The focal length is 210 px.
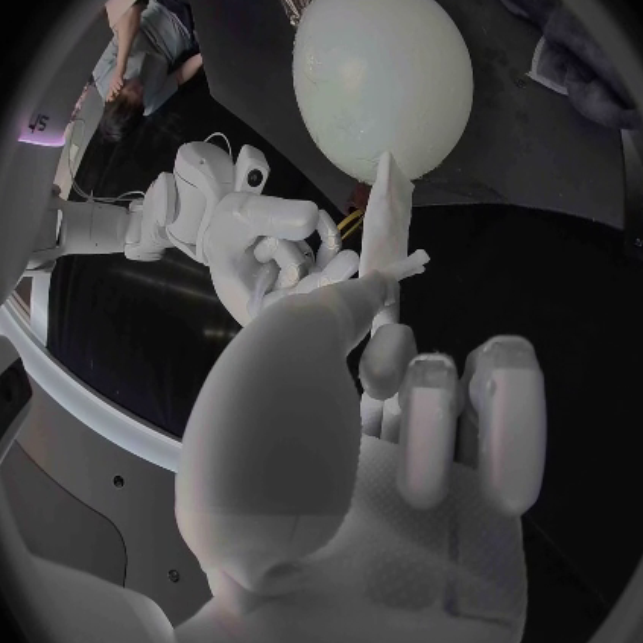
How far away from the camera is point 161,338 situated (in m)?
0.929

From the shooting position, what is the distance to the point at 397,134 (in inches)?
5.03

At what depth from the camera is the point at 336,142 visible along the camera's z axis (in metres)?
0.155

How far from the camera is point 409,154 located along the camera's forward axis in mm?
142

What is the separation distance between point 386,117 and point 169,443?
1429 mm

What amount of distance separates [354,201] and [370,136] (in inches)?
9.39

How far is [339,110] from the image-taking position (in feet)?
0.419

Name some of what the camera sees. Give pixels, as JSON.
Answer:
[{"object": "strip", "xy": [386, 225]}]

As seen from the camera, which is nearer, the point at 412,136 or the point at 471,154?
the point at 412,136

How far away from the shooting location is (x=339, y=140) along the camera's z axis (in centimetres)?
15.2

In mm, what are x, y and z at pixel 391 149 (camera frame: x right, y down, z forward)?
(54, -113, 141)

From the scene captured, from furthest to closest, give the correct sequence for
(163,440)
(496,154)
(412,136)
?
(163,440)
(496,154)
(412,136)

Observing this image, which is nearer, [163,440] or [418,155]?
[418,155]

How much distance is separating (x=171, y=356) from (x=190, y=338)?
0.147 meters

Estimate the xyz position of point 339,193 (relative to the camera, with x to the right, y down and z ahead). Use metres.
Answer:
(0.051, -0.316, 0.592)

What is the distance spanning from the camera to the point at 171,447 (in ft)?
3.095

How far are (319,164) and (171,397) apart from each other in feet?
3.912

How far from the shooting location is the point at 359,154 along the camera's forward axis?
0.155 meters
